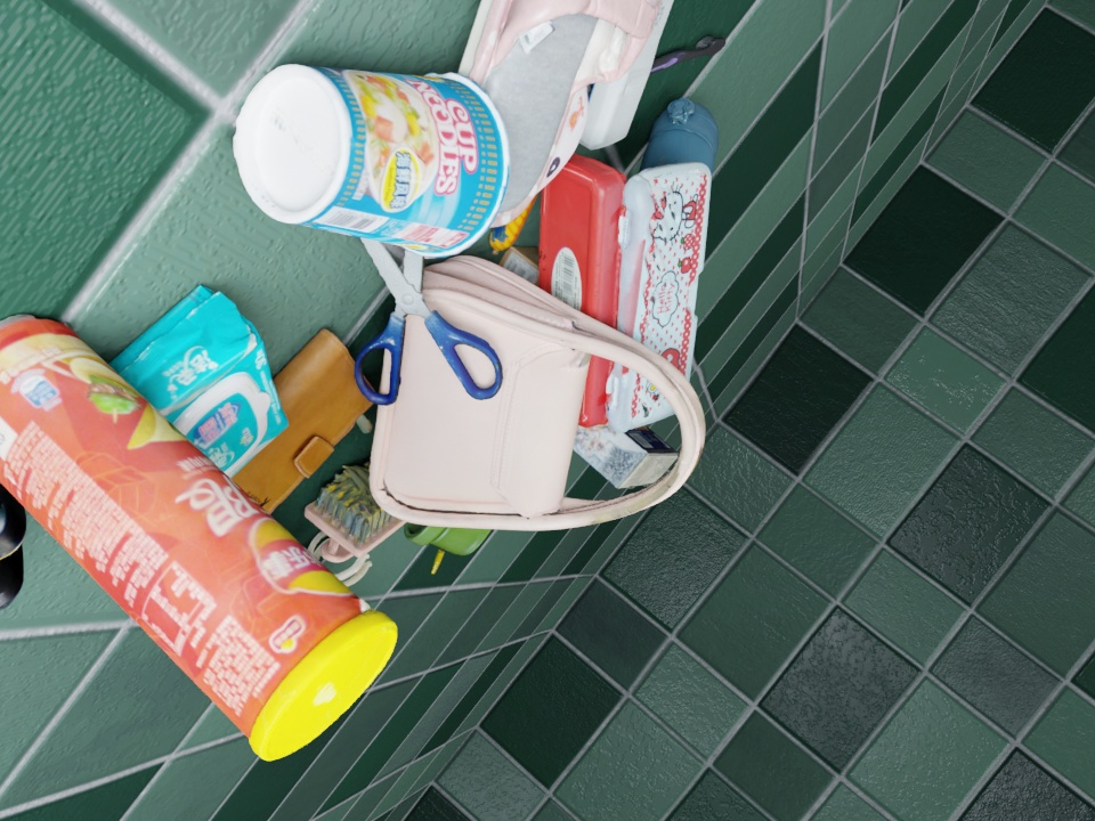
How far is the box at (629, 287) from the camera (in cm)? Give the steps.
Edges: (642, 169), (624, 433)
Real span ≈ 19.8 cm
Span in the image = √((642 - 624)² + (433 - 169)²) = 265 px
Focal length ≈ 1050 px
Distance = focal length · real span / span in the image = 1050 · 19.8 / 265 = 78.5 cm
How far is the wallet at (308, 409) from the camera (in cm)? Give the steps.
Edges: (352, 355), (238, 486)
Real span ≈ 11.8 cm
Span in the image = √((352 - 238)² + (486 - 355)²) = 174 px
Distance = focal length · real span / span in the image = 1050 · 11.8 / 174 = 71.2 cm
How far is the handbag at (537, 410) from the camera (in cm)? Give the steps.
Edges: (367, 395), (698, 395)
Real span ≈ 23.8 cm
Span in the image = 698 - 367 = 331 px
Distance = focal length · real span / span in the image = 1050 · 23.8 / 331 = 75.5 cm
